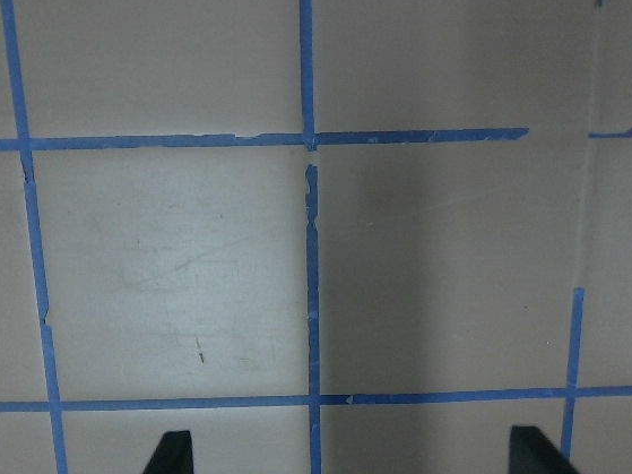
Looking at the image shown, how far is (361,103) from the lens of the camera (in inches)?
17.39

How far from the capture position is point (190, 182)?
1.469 ft

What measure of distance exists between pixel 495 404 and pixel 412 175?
231mm

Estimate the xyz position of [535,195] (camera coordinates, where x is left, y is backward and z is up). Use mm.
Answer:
(-190, -460, 36)

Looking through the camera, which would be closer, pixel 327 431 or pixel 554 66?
pixel 554 66

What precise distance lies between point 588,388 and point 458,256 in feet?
0.599

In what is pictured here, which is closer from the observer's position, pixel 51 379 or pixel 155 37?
pixel 155 37

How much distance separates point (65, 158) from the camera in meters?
0.441

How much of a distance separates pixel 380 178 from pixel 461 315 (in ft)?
0.478

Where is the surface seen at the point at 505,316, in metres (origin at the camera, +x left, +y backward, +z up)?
(-0.173, -0.478, -0.072)

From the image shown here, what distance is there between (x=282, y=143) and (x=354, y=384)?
0.229 metres

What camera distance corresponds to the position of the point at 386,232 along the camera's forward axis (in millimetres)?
461

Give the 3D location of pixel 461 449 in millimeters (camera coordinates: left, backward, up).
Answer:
(-140, -501, -204)

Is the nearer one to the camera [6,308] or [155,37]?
[155,37]

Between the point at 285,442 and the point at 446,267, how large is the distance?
0.732 ft

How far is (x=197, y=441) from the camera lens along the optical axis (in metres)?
0.490

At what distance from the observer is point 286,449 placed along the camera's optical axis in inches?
19.45

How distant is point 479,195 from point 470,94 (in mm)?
85

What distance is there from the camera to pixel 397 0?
429mm

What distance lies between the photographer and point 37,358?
0.470 metres

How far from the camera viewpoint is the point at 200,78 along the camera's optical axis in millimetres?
434
